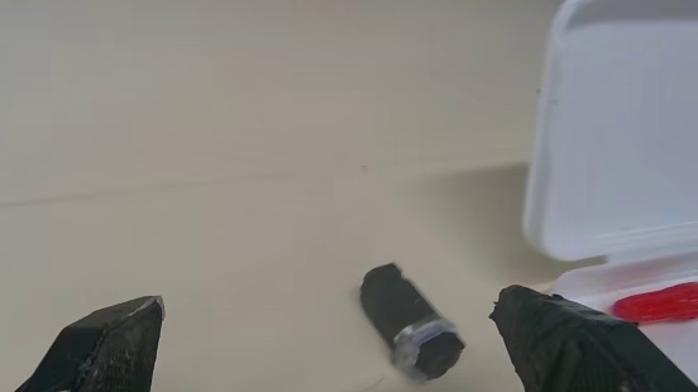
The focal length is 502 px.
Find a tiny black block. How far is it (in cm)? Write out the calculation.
Position in the image: (413, 320)
Edge pixels: (363, 281), (447, 370)
Apparent span = sqrt((447 - 363)^2 + (370 - 281)^2) = 122 px
Real span: about 4.1 cm
Distance = focal length * real span / apparent span = 502 * 4.1 / 122 = 16.9 cm
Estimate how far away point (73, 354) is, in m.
0.070
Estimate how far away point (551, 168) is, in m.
0.170
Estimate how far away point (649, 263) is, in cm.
19.1
